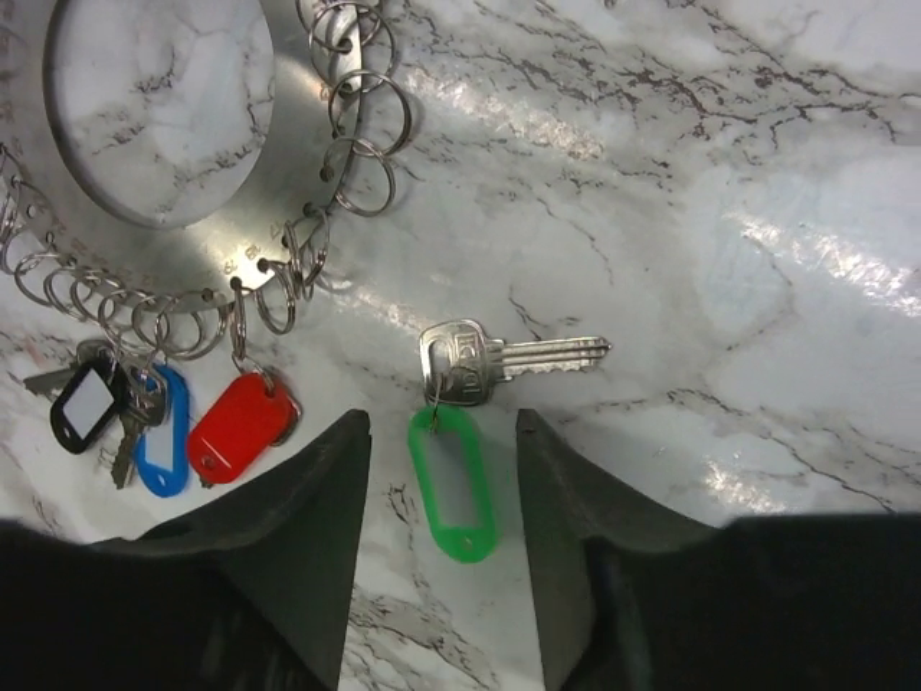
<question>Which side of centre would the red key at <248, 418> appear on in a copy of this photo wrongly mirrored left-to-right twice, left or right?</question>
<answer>Left.</answer>
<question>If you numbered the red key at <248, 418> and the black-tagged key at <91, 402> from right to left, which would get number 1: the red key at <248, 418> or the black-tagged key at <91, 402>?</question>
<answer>The red key.</answer>
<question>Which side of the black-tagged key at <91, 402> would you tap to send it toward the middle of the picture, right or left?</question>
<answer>Left.</answer>
